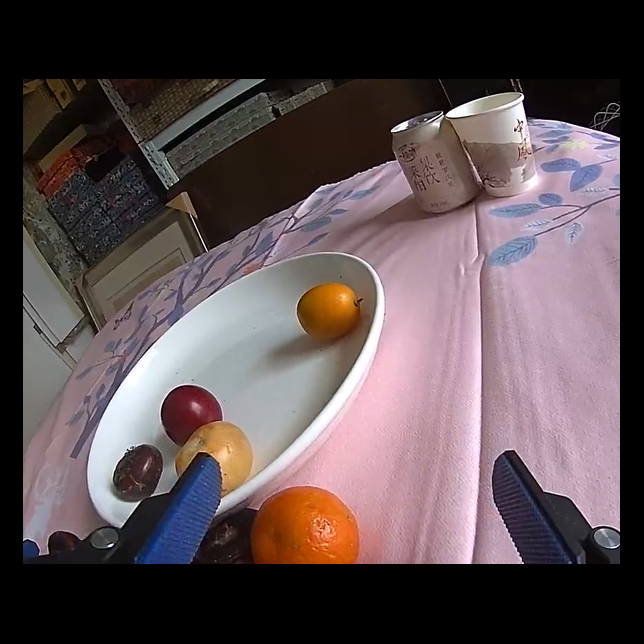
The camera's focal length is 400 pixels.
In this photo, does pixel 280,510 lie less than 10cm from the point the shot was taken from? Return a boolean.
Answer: False
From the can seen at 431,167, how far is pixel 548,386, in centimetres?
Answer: They're about 24.4cm apart.
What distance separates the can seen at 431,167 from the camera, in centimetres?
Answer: 33.2cm from the camera.
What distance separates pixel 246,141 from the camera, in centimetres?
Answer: Maybe 113.8cm.
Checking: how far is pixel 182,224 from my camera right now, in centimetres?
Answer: Pixel 182,224 sits about 124.6cm away.
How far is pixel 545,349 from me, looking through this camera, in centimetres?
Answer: It's about 17.3cm away.
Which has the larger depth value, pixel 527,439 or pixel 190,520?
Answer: That's pixel 527,439.
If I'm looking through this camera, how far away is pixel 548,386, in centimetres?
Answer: 15.6cm or so.
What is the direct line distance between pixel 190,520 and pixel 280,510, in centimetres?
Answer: They're about 6.0cm apart.
